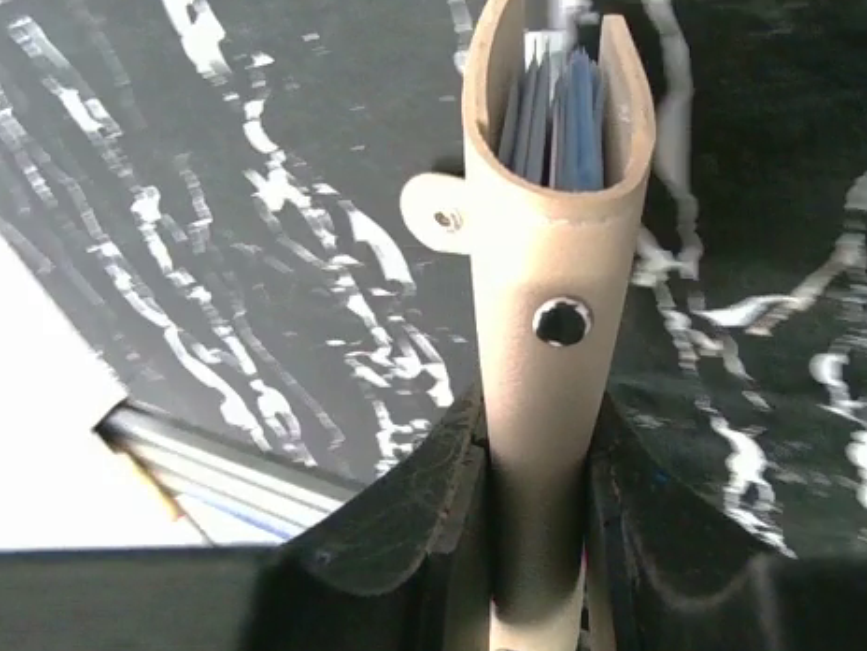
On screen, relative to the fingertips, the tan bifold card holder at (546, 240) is higher.
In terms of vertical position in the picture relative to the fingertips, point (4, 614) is further down.
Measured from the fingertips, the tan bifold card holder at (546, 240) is 7 centimetres away.
